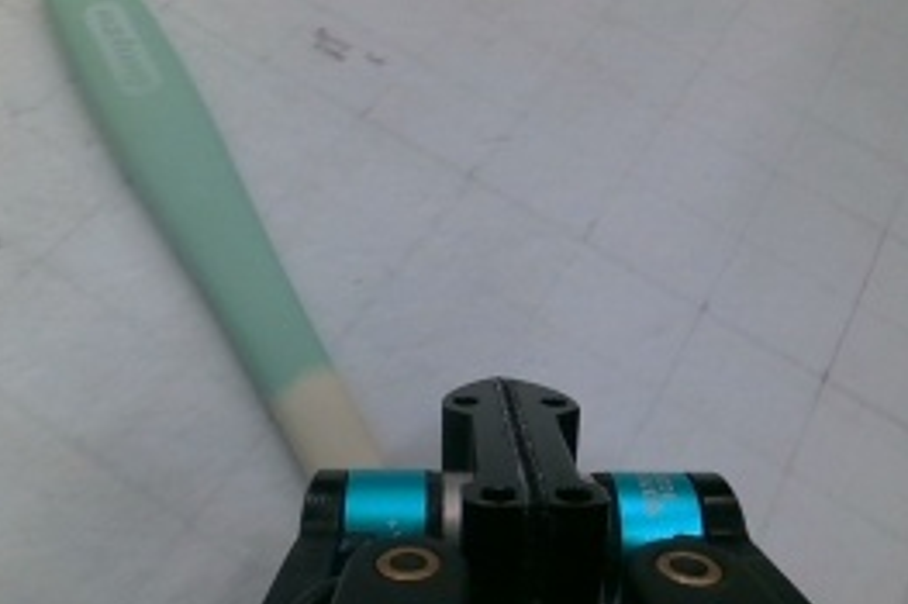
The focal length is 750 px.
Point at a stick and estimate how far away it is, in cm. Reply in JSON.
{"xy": [201, 188], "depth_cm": 12.8}
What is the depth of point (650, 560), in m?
0.07
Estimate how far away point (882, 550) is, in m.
0.12
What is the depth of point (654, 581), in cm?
6.7
